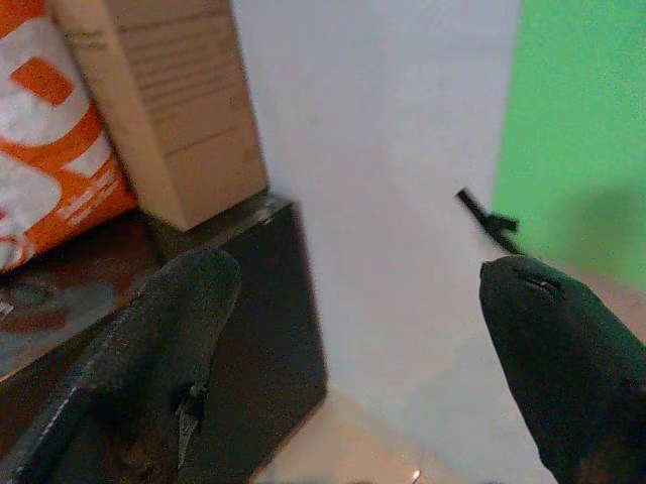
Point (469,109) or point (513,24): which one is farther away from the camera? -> point (469,109)
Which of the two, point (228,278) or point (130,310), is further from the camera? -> point (228,278)
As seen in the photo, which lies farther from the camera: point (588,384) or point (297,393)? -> point (297,393)
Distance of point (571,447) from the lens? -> approximately 2.7 inches
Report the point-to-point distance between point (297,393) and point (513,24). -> approximately 29.2 inches
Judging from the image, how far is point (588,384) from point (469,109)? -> approximately 15.2 inches
